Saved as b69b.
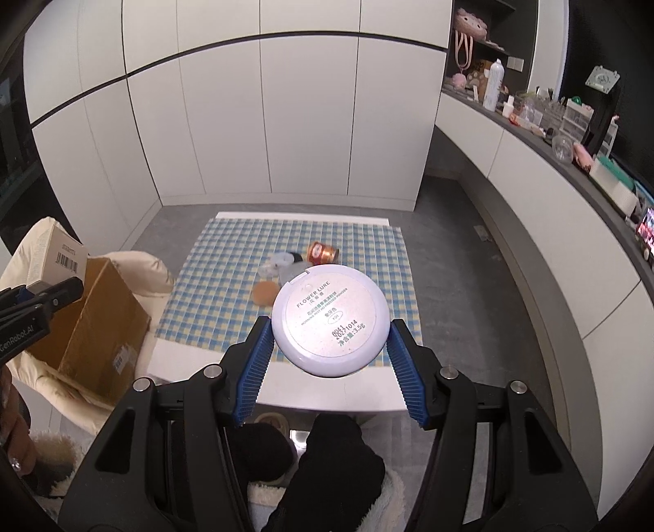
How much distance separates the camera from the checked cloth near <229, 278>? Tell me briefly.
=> Approximately 58.7 cm.
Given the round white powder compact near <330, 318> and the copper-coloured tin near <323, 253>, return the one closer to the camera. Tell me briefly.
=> Closer: the round white powder compact
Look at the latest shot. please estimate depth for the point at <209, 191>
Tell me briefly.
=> It's 151.1 cm away.
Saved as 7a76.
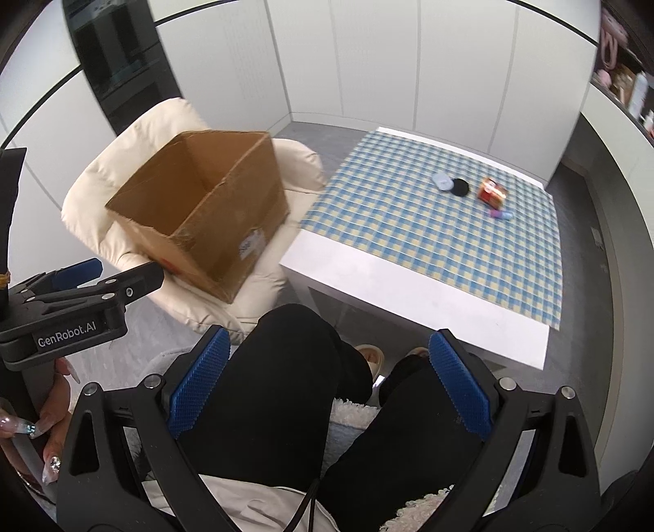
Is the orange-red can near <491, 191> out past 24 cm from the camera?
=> yes
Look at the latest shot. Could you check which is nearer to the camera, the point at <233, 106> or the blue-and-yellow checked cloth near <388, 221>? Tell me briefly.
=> It's the blue-and-yellow checked cloth near <388, 221>.
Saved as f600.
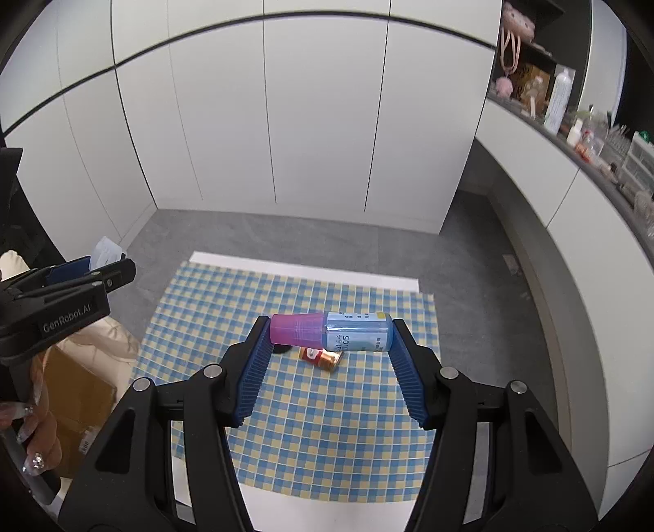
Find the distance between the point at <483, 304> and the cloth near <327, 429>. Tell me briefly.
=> Estimated: 101.8 cm.
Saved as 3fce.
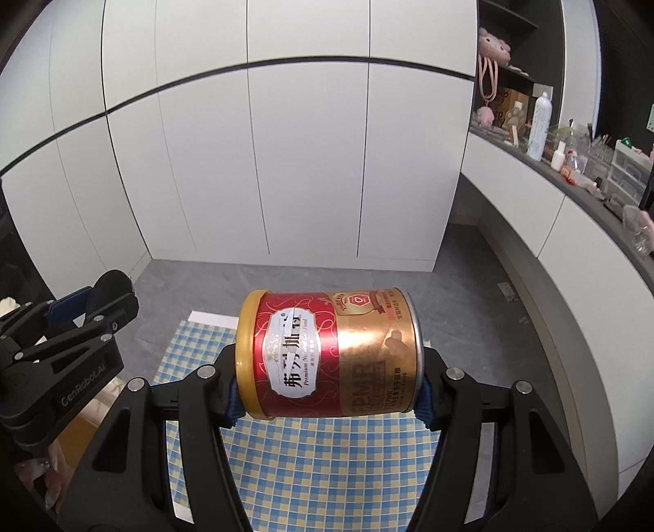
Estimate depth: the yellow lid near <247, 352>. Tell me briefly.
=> About 7.7 cm.
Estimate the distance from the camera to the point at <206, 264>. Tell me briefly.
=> About 140.8 cm.
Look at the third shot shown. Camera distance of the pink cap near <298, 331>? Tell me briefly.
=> It's about 10.8 cm away.
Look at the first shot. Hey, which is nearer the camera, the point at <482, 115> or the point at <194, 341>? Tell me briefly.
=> It's the point at <194, 341>.
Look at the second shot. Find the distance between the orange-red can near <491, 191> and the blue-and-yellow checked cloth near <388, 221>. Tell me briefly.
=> 25.5 cm
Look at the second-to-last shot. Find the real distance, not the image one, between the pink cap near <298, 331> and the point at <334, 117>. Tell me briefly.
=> About 103.5 cm apart.
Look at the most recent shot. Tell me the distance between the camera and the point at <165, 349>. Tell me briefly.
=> I'd estimate 94.5 cm.
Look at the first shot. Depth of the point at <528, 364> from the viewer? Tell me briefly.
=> Maybe 83.4 cm.
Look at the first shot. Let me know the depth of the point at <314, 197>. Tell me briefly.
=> It's about 154.1 cm away.
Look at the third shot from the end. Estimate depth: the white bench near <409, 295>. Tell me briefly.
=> Somewhere near 41.6 cm.
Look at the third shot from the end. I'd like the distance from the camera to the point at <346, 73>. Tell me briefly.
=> About 119.1 cm.
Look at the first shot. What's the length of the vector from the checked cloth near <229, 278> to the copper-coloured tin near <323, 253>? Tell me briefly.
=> 24.0 cm or so.
